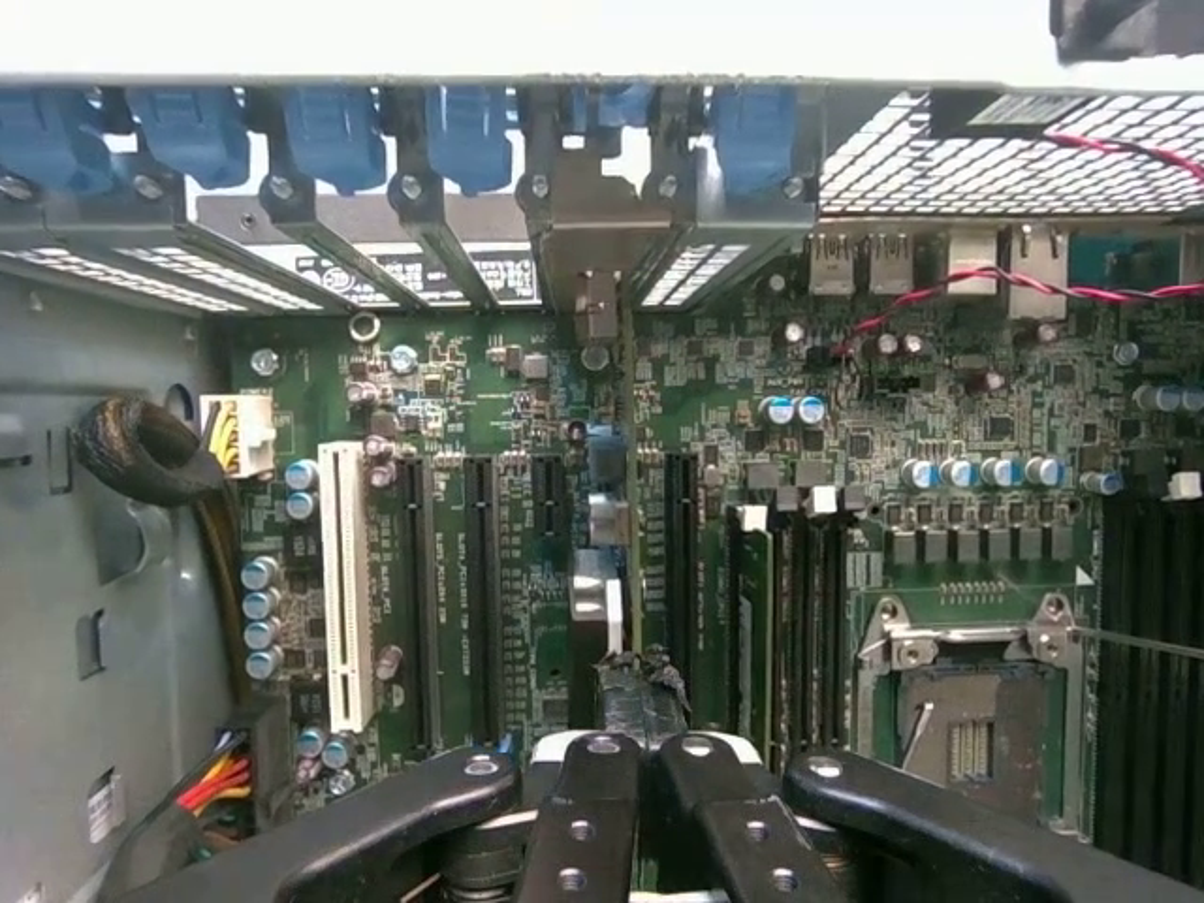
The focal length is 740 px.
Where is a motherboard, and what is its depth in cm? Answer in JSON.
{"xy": [821, 512], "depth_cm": 21.8}
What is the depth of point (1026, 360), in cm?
23.5
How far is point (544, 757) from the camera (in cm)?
11.1
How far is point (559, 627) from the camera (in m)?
0.233
